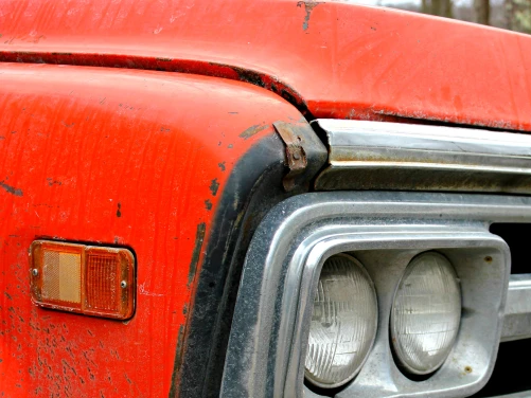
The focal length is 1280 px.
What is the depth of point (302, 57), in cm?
151.0
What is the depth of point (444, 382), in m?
1.600
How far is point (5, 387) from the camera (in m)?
1.511
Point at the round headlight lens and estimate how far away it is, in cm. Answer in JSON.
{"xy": [340, 322], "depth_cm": 149.2}
